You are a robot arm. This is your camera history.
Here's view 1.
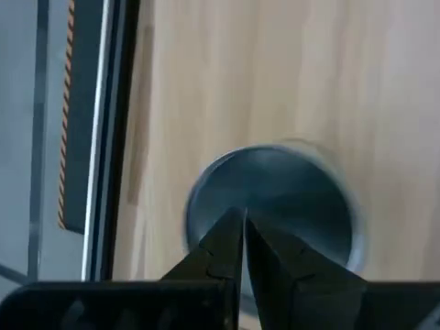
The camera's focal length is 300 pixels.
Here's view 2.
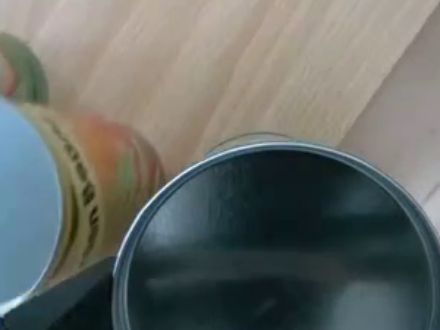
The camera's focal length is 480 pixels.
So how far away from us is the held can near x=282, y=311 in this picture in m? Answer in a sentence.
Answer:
It's roughly 0.093 m from the lens.
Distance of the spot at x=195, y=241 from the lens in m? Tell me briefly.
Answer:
About 0.094 m.
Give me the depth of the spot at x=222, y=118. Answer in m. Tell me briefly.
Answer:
Around 0.223 m.
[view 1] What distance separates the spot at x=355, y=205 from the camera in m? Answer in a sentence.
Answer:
I'd estimate 0.190 m.
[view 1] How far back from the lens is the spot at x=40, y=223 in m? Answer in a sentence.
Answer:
The spot at x=40, y=223 sits about 1.507 m away.
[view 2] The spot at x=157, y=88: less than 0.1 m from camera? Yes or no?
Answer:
no
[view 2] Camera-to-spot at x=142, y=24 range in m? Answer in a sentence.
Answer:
I'd estimate 0.230 m.
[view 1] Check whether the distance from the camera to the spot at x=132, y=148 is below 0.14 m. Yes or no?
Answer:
no
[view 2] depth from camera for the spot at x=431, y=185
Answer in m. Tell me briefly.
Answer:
Roughly 0.246 m.
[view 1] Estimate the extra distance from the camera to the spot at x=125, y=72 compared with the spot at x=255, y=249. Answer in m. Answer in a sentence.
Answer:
That's about 0.188 m.
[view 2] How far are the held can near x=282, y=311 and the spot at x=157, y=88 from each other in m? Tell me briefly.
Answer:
approx 0.156 m
